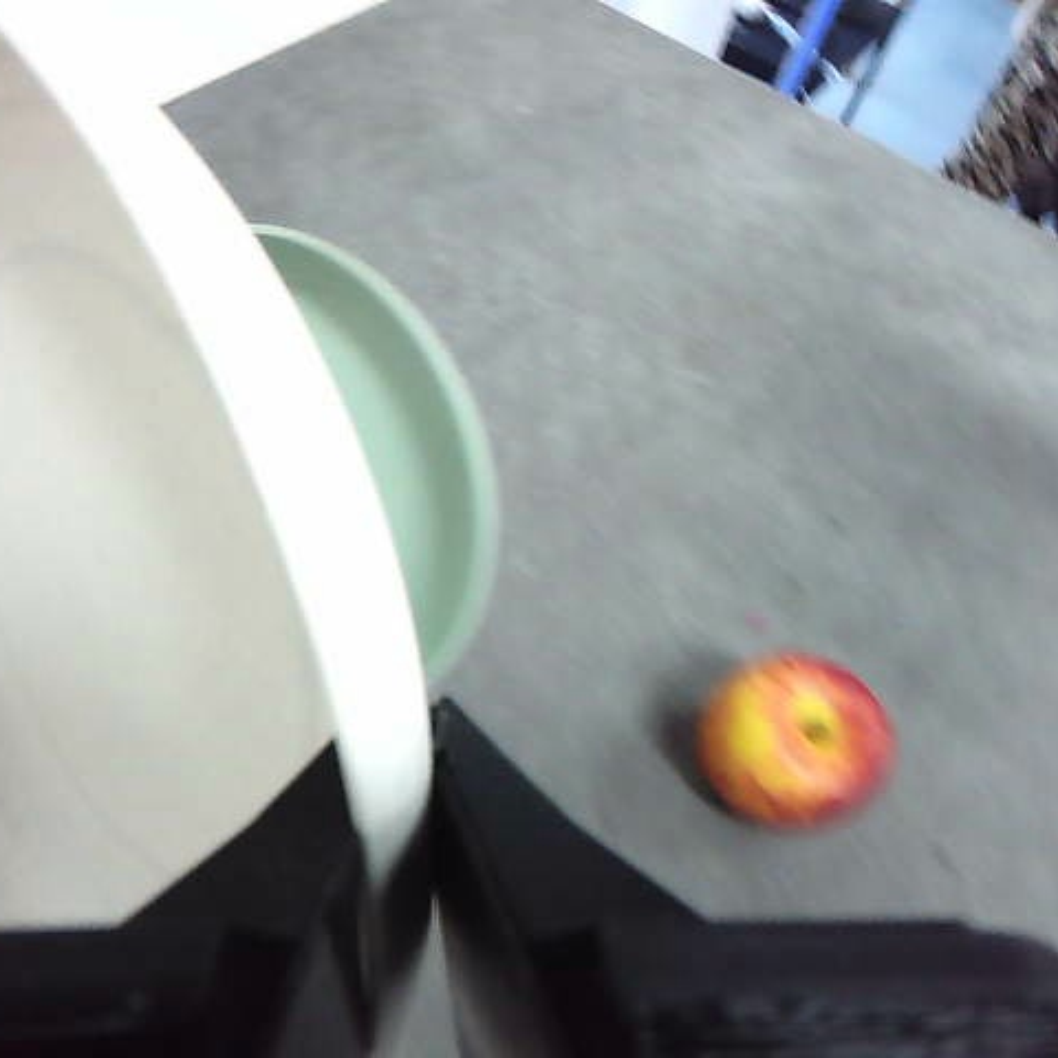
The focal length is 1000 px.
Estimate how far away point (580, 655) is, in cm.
49.3
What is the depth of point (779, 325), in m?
0.651
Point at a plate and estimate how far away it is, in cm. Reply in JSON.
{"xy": [400, 380], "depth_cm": 36.2}
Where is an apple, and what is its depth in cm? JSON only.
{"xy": [796, 743], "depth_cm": 40.6}
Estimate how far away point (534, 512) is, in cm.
54.2
